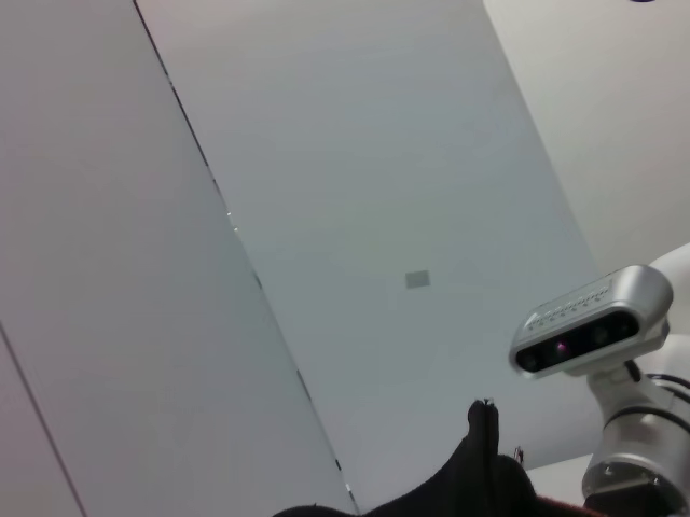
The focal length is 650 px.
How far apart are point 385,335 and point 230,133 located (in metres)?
0.339

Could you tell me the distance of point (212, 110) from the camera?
876 millimetres

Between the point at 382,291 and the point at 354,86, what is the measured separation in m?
0.264

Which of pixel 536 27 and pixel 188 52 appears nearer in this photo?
pixel 188 52

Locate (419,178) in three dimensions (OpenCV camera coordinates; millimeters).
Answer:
(104, -105, 827)

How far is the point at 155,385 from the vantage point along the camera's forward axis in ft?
2.082

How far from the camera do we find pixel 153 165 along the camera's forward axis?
2.539 feet

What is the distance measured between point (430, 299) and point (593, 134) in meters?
0.388

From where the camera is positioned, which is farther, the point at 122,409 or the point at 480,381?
the point at 480,381

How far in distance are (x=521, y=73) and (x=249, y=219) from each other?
520mm

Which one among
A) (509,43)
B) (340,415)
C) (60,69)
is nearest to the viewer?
(60,69)

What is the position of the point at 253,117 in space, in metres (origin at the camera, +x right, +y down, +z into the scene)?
(-0.110, -0.190, 0.866)

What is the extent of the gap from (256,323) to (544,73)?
620 mm

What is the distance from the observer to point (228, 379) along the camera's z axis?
74.6cm

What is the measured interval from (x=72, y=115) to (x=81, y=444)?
1.097 feet

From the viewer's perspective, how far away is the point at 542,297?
811mm

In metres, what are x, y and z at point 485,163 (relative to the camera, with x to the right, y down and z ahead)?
(0.181, -0.121, 0.807)

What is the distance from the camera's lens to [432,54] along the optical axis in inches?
31.68

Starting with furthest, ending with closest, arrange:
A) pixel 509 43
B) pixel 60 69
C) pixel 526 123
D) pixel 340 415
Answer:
pixel 509 43, pixel 340 415, pixel 526 123, pixel 60 69

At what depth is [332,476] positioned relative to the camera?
0.881m

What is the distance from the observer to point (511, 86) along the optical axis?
0.791 m

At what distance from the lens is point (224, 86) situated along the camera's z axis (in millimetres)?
869
